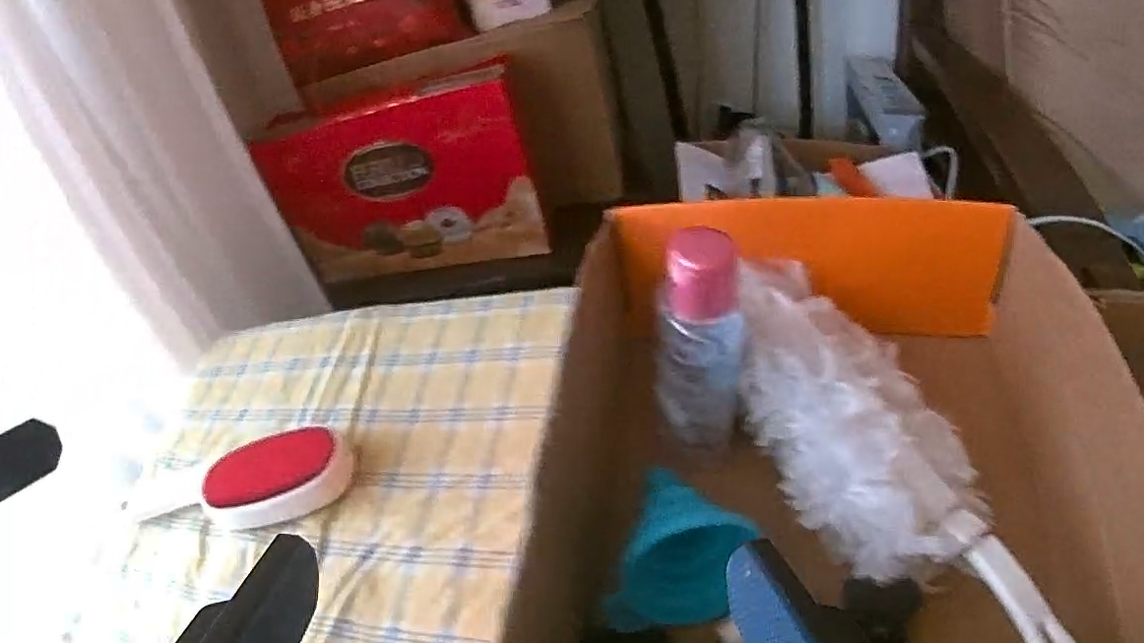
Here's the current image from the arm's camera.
Input: Assuming the camera doesn't move, which way should the orange cardboard box at pixel (x=794, y=253) be pushed sideways so it sits in the horizontal centre of the image?
Output: Left.
Input: With the gripper fingers opening to 6 centimeters, is the pink-capped bottle too wide to fit between them?
Output: No.
Input: To get to the teal cloth at pixel (x=676, y=558), does the white duster need to travel up or down in the frame?
Output: Down.
Input: In image coordinates, must the orange cardboard box at pixel (x=794, y=253) move up or down to reach the white duster?
Output: Down.
